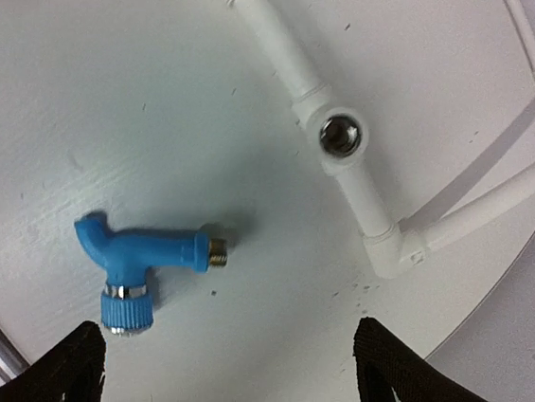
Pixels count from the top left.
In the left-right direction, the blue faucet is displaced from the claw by 7cm left.
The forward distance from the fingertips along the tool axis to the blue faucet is 10cm.
